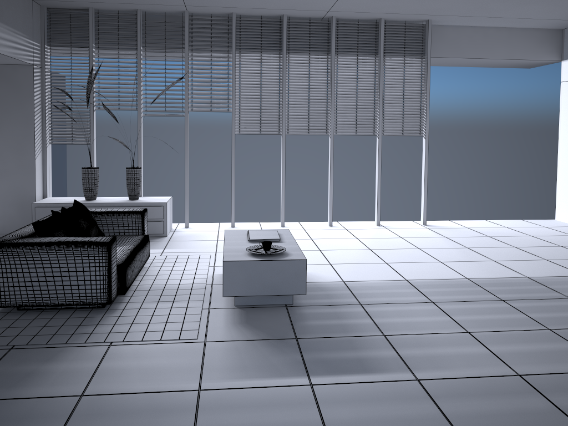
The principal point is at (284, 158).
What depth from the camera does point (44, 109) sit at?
668cm

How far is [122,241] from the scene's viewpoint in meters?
4.73

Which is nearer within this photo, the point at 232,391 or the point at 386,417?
the point at 386,417

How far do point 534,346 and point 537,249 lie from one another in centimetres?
306

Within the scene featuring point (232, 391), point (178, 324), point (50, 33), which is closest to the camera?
point (232, 391)

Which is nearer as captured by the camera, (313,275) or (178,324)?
(178,324)

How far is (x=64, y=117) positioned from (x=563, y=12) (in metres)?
7.05

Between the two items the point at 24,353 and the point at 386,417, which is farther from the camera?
the point at 24,353

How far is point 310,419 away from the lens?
2.35 metres

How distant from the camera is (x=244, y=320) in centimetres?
357

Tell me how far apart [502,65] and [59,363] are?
801cm

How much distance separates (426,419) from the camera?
2.36m

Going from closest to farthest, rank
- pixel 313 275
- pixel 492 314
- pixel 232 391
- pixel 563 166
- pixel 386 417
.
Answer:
pixel 386 417, pixel 232 391, pixel 492 314, pixel 313 275, pixel 563 166

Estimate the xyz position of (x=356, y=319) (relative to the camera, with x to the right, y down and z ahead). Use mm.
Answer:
(538, 1190, 3609)

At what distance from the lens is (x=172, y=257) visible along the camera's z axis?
17.4ft

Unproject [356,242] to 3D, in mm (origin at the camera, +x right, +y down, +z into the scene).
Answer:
(922, 1055, 6179)

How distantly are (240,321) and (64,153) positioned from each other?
16829mm

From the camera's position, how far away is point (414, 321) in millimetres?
3587

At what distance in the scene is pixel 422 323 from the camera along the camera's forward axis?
3548 millimetres

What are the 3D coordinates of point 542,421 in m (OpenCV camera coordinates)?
(1.25, 1.26, 2.35)

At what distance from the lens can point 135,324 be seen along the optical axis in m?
3.48

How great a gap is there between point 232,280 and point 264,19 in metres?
4.44

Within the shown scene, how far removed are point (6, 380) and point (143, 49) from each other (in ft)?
17.3
